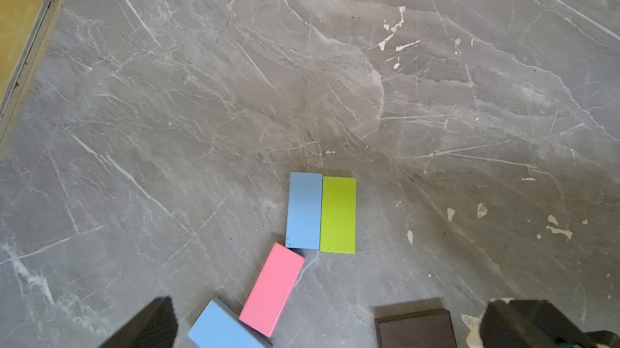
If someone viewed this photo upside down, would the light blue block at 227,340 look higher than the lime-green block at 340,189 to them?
Yes
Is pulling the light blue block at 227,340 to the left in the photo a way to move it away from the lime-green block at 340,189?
Yes
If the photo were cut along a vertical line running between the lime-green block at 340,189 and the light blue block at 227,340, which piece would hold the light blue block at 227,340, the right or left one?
Left
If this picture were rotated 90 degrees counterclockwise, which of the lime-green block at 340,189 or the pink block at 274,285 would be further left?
The lime-green block
